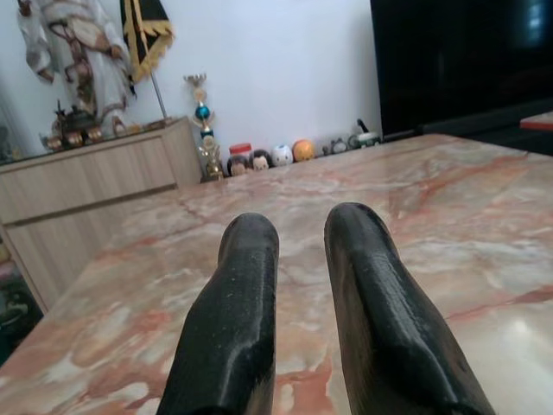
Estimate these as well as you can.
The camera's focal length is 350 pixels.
Q1. Checking: how far is the spot at [85, 303] from my camera right now (centimeters)? Just the number.
A1. 47.8

Q2. From the camera, how far is the spot at [99, 177] (centimeters)? Just the number.
A2. 104.6

Q3. When you look at this photo, can you tell me which of the two, the spot at [381, 288] or the spot at [251, 237], is positioned farther away from the camera that took it?
A3. spot at [251, 237]

